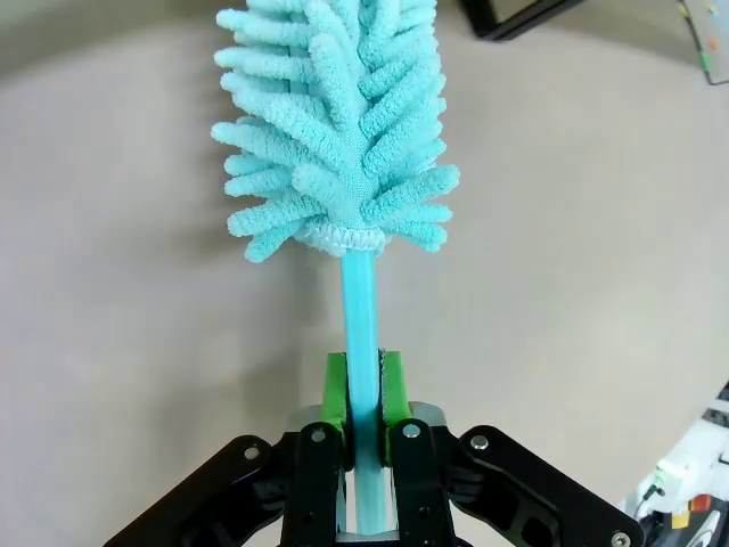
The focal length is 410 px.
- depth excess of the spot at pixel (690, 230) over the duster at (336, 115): 22.1 cm
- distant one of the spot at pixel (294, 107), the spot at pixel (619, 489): the spot at pixel (619, 489)
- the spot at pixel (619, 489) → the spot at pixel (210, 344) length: 36.9 cm
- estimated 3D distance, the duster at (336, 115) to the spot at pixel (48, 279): 13.8 cm
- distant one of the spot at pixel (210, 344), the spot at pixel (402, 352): the spot at pixel (402, 352)
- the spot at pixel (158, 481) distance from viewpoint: 15.9 cm
